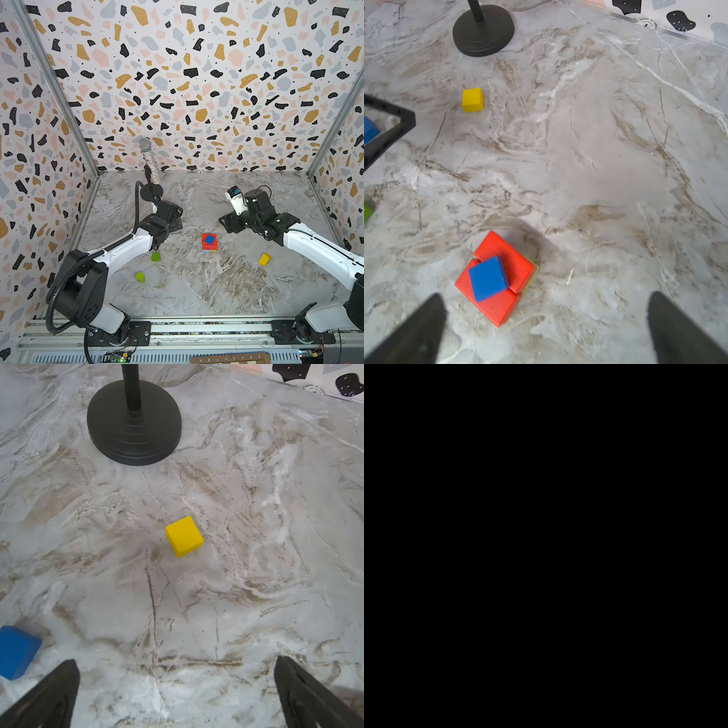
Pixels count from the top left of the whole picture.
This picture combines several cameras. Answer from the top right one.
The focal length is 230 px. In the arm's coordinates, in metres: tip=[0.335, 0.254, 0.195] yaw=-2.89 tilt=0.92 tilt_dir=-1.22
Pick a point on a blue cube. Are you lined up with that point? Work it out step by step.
Blue cube: at (490, 278)
Going straight down, the gripper lands at: (563, 295)
Offset right in the image ≈ -0.065 m
Offset up in the image ≈ 0.014 m
Image right, in the arm's axes = (cos(yaw), sin(yaw)) = (cos(-2.89), sin(-2.89)) = (-0.969, -0.249)
Image up, in the arm's axes = (-sin(yaw), cos(yaw)) = (0.249, -0.969)
Move = offset right × image right + offset up × image up = -0.065 × (-0.969, -0.249) + 0.014 × (0.249, -0.969) = (0.066, 0.003) m
New position = tip + move = (0.335, 0.254) + (0.066, 0.003) = (0.401, 0.257) m
Length of the move = √(0.066² + 0.003²) = 0.066 m
Lined up (within 0.02 m)? 0.066 ≥ 0.02, so no
